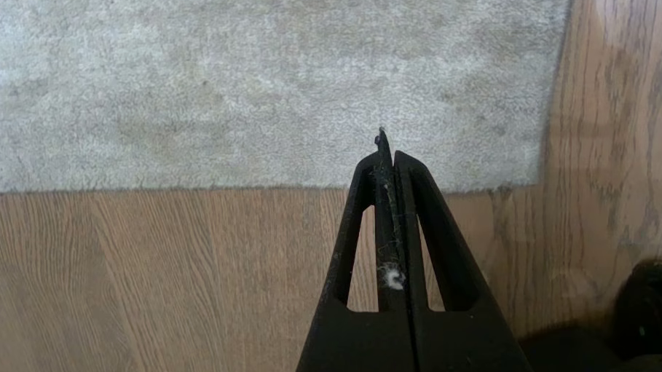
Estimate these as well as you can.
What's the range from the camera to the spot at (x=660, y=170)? About 19.0 in.
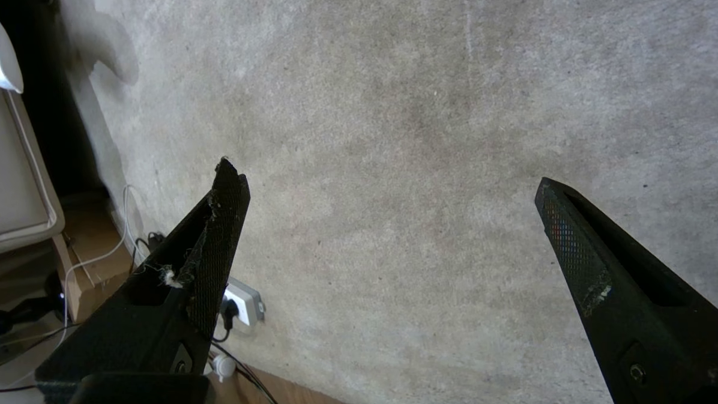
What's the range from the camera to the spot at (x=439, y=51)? About 12.8 in.
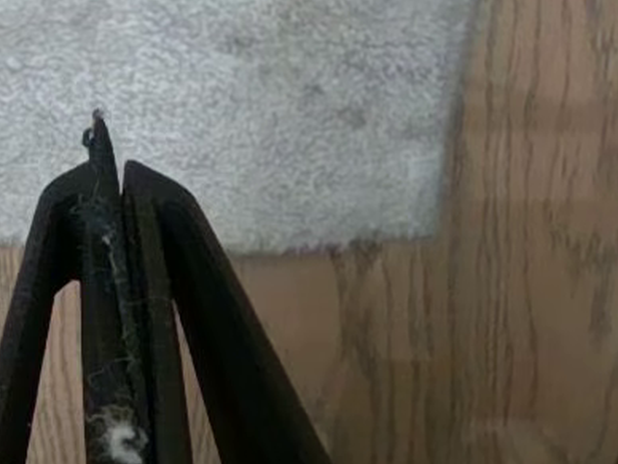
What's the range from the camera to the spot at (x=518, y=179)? About 21.2 in.
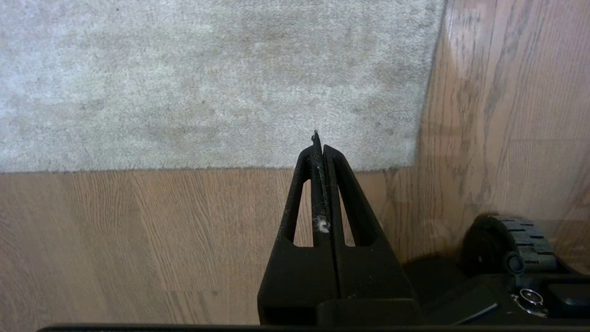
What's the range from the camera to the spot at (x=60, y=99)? About 18.0 in.
